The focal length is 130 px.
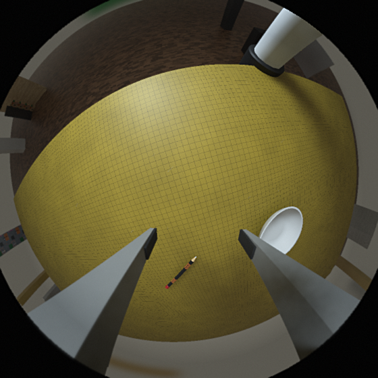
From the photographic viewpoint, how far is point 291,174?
18.5 centimetres

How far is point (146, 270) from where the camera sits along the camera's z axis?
210mm

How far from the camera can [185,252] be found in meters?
0.203

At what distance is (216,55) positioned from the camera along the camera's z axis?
0.783 metres

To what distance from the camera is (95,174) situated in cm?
17.3

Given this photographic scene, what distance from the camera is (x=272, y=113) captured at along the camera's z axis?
0.538ft

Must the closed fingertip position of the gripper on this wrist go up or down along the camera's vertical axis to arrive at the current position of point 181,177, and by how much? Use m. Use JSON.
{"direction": "up", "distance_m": 0.057}

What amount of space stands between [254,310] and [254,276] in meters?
0.259

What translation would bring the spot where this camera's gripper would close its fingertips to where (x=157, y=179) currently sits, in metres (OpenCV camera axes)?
(-0.054, -0.055, 0.073)

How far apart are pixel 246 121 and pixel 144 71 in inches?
51.89

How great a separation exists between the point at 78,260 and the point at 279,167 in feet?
1.674

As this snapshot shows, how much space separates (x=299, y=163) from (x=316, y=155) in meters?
0.078

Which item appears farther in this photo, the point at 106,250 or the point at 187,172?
the point at 106,250

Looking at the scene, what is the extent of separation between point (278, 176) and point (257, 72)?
0.683 feet

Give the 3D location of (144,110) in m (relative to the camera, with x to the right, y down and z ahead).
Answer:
(-0.067, -0.119, 0.159)

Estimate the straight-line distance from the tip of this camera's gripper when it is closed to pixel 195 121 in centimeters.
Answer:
15.1

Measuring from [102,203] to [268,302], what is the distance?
0.606 metres

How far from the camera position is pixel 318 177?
190mm

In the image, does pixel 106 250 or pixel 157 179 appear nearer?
pixel 157 179

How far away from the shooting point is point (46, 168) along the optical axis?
16.2 centimetres

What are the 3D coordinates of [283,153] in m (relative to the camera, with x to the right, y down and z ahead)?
(0.170, -0.064, 0.178)

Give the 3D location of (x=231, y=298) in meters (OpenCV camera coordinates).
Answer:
(0.115, 0.299, 0.242)

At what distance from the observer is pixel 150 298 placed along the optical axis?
0.230 metres

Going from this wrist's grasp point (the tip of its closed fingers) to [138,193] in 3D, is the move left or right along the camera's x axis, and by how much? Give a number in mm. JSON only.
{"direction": "left", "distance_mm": 86}
